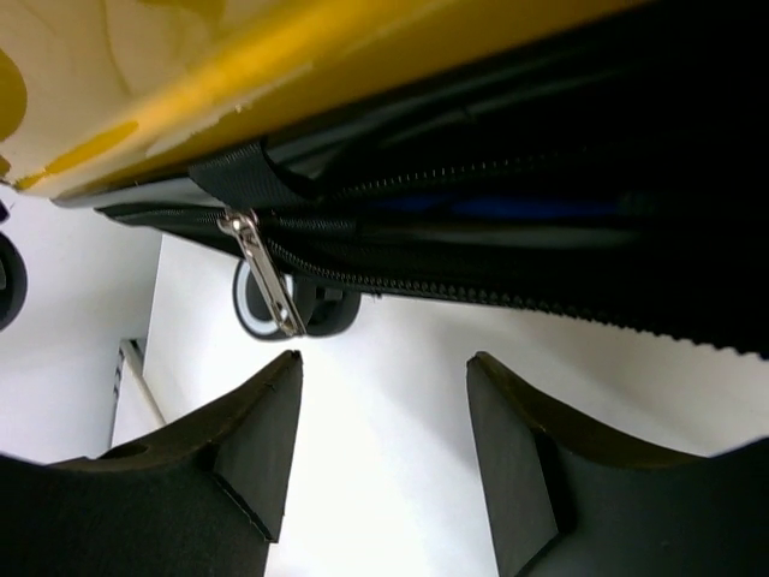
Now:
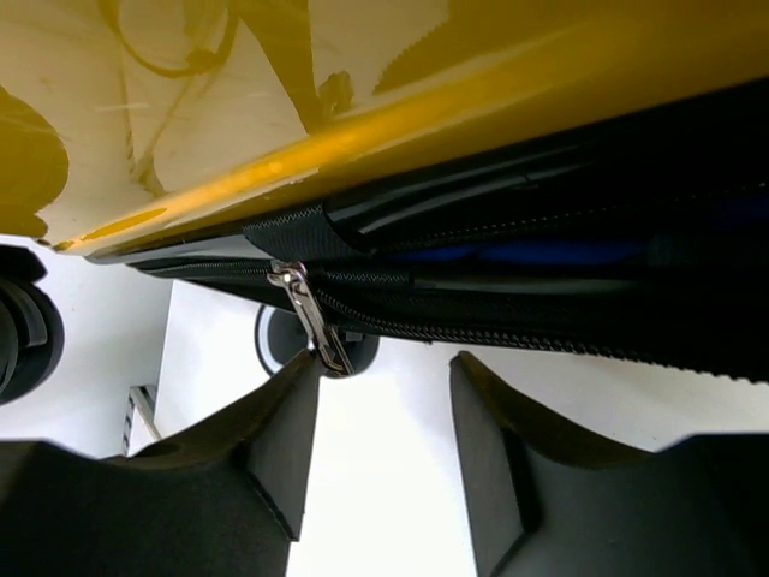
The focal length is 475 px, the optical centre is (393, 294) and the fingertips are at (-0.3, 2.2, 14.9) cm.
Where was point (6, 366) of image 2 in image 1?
out of view
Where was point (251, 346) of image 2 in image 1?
[230, 302]
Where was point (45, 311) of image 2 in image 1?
[5, 256]
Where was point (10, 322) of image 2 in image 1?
out of view
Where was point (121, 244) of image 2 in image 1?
[83, 185]
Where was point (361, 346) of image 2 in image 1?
[341, 305]
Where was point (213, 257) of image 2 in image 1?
[167, 203]
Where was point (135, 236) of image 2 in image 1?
[92, 175]
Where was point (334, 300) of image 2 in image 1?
[284, 251]
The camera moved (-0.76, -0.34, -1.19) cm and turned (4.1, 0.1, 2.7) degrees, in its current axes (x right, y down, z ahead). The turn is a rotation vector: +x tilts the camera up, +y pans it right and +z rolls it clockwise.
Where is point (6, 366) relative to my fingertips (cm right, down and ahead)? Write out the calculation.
Same point in image 1: out of view, so can't triangulate
Estimated depth ≈ 15.4 cm
Right of the camera ≈ -12.7 cm
Down from the camera ≈ 2.4 cm
From the fingertips = (right, down, depth) - fingertips = (-12.7, 2.4, 15.4) - (-0.3, 2.2, 14.9) = (-12.4, 0.2, 0.5) cm
Between the fingers? no
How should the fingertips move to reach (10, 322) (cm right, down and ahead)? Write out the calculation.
Same point in image 1: out of view, so can't triangulate
Estimated depth ≈ 15.7 cm
Right of the camera ≈ -12.9 cm
Down from the camera ≈ 1.0 cm
From the fingertips = (right, down, depth) - fingertips = (-12.9, 1.0, 15.7) - (-0.3, 2.2, 14.9) = (-12.6, -1.2, 0.8) cm
Between the fingers? no
